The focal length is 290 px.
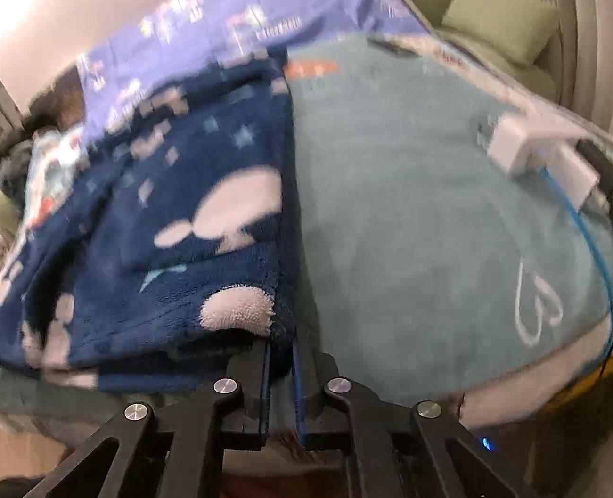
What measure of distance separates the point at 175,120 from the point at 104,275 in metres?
0.265

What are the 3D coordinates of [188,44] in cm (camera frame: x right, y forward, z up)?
(-45.7, 88.9, 83.6)

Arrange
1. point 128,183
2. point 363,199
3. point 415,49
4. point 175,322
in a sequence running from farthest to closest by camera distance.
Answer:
point 415,49 > point 128,183 > point 363,199 > point 175,322

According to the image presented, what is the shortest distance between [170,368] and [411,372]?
119mm

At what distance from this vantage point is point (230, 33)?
0.844m

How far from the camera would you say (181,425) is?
5.8 centimetres

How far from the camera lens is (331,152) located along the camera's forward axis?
0.225 metres

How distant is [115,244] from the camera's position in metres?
0.198

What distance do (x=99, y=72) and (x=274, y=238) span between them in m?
1.592

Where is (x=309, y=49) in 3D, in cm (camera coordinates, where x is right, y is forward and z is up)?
(1.7, 55.3, 45.8)

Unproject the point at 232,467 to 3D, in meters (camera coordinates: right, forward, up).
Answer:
(-0.036, 0.118, -0.115)

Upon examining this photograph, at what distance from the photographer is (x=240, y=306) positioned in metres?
0.115

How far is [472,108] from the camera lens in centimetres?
27.8

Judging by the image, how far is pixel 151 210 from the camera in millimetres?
205

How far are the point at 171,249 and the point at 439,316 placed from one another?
0.157 metres

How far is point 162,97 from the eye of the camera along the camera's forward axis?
38.7 centimetres

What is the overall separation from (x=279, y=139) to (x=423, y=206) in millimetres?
123

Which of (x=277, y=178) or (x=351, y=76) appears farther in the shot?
(x=351, y=76)

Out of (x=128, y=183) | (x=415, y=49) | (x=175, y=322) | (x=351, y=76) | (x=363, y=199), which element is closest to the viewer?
(x=175, y=322)

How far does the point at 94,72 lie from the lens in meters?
0.980

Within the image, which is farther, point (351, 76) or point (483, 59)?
point (483, 59)

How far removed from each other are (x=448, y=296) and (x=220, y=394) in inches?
4.70

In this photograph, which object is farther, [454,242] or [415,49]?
[415,49]
